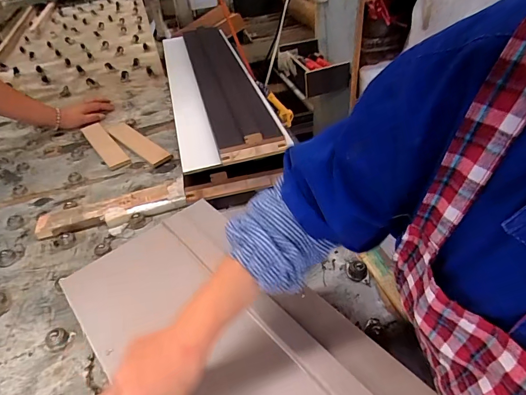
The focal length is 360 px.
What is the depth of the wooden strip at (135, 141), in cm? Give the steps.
Opposite edges: (111, 125), (164, 162)
Real span across the line of sight ≈ 15.8 cm
Span in pixels = √((164 - 111)² + (162 - 125)²) = 65 px
Distance = focal length · real span / span in pixels = 360 · 15.8 / 65 = 87.5 cm
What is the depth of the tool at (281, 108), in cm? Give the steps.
Opposite edges: (270, 91), (291, 125)
Real span across the line of sight ≈ 11.9 cm
Span in pixels = √((291 - 270)² + (125 - 91)²) = 40 px
Distance = focal length · real span / span in pixels = 360 · 11.9 / 40 = 107.1 cm
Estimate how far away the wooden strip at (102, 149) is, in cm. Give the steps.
Opposite edges: (87, 125), (122, 166)
Real span across the line of sight ≈ 13.0 cm
Span in pixels = √((122 - 87)² + (166 - 125)²) = 54 px
Distance = focal length · real span / span in pixels = 360 · 13.0 / 54 = 86.7 cm
